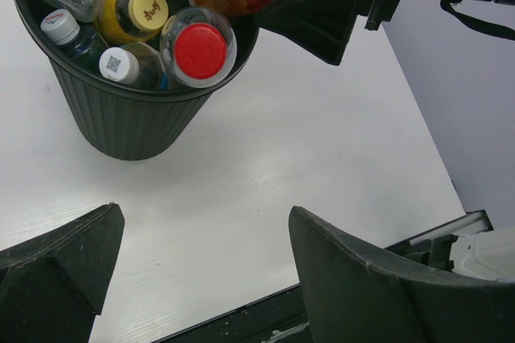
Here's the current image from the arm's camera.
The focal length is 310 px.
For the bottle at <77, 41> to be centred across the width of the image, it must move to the right.
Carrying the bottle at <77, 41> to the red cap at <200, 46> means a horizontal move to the right in the frame.
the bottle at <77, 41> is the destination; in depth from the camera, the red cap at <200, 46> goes farther
